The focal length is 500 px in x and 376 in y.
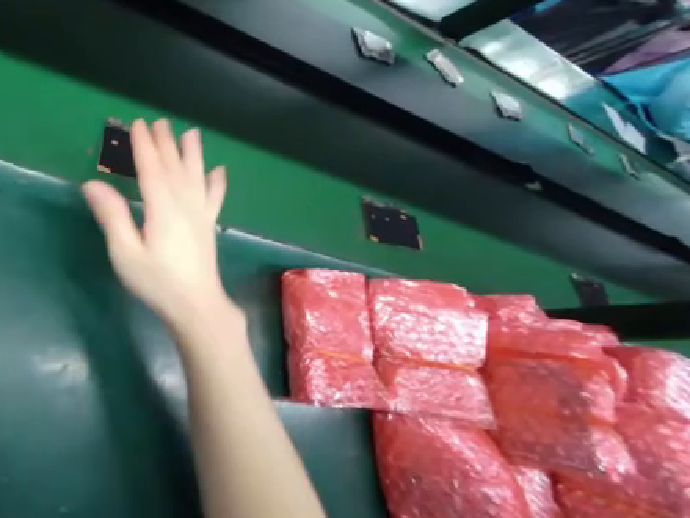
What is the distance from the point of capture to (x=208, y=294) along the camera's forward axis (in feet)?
1.01

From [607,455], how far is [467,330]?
135 millimetres

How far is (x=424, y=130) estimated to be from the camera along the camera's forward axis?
825mm

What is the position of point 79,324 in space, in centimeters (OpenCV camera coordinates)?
(-17.6, 6.7, 33.0)

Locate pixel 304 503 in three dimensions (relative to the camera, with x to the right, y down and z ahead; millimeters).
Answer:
(-28, 183, 340)

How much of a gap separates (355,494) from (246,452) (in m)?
0.24

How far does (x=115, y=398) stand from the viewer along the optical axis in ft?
1.14

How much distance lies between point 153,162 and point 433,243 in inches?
21.07

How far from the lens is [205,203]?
0.33 m

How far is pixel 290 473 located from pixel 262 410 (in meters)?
0.05

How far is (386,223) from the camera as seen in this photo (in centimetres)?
67.1

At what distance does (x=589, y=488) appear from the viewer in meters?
0.57

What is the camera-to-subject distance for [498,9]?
979mm

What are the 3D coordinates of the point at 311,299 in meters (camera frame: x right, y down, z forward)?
(-0.027, 0.043, 0.445)

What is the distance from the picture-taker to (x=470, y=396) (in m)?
0.53

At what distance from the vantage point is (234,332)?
0.32m
